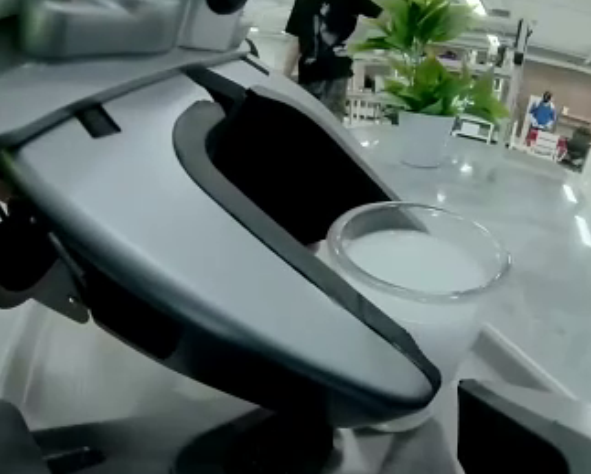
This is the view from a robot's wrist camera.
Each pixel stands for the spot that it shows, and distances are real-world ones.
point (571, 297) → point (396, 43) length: 41.5 centimeters
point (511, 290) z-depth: 17.3 centimeters
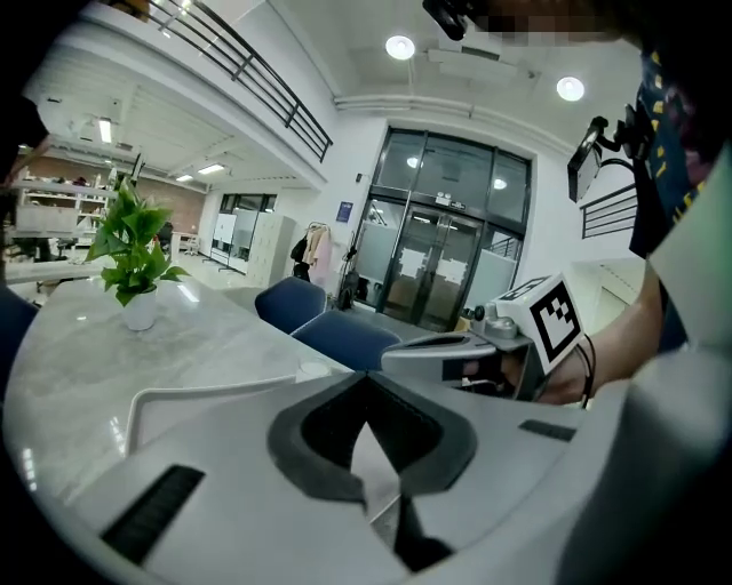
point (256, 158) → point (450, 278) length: 473.6 centimeters
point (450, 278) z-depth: 331.3 centimeters
